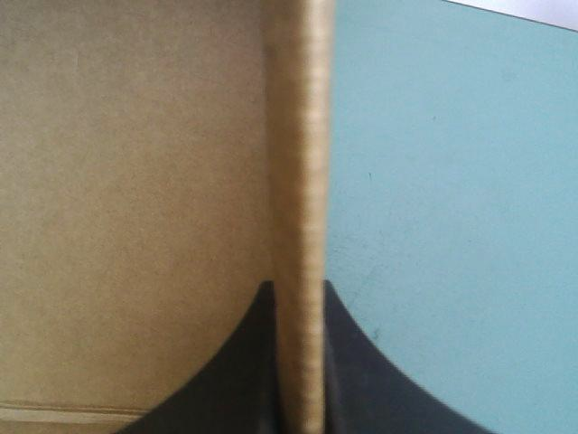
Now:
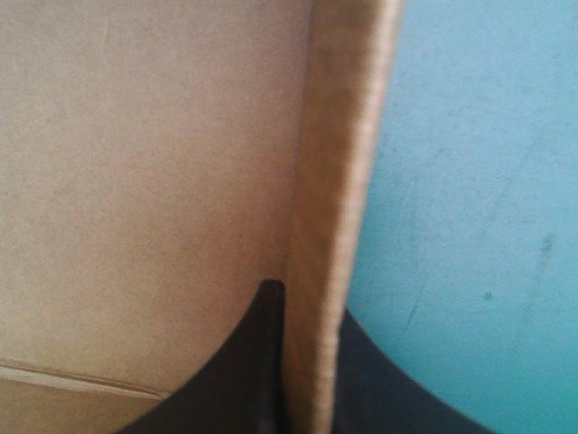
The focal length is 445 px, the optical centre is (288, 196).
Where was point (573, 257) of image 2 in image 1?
[387, 338]
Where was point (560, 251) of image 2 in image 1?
[379, 334]
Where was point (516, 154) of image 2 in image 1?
[356, 273]
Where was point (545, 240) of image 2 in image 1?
[371, 326]
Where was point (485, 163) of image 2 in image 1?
[339, 276]
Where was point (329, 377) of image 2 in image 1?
on the gripper
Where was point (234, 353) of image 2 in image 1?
on the gripper
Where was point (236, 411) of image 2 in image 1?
on the gripper
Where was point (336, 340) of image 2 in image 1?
on the gripper
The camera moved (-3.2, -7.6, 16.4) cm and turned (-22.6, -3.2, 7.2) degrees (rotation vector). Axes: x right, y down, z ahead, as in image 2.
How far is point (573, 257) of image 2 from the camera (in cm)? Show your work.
Same point in image 1: (387, 338)
Lens distortion: small
Corrected for the turn = (387, 338) rotated by (22.6, 3.2, -7.2) degrees = (415, 144)
Shift in x = 415 - 573 = -158 px
Pixels from centre = 415 - 288 = 127 px
Depth = (focal length * move right - pixels from centre * move ahead) / shift = (445 * (-3.2) - 127 * 16.4) / (-158) = (-1424 - 2082.8) / (-158) = -3506.8 / (-158) = 22.2 cm
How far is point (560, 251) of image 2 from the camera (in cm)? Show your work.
Same point in image 1: (379, 334)
Lens distortion: small
Corrected for the turn = (379, 334) rotated by (22.6, 3.2, -7.2) degrees = (407, 141)
Shift in x = 407 - 560 = -153 px
Pixels from centre = 407 - 288 = 119 px
Depth = (focal length * move right - pixels from centre * move ahead) / shift = (445 * (-3.2) - 119 * 16.4) / (-153) = (-1424 - 1951.6) / (-153) = -3375.6 / (-153) = 22.1 cm
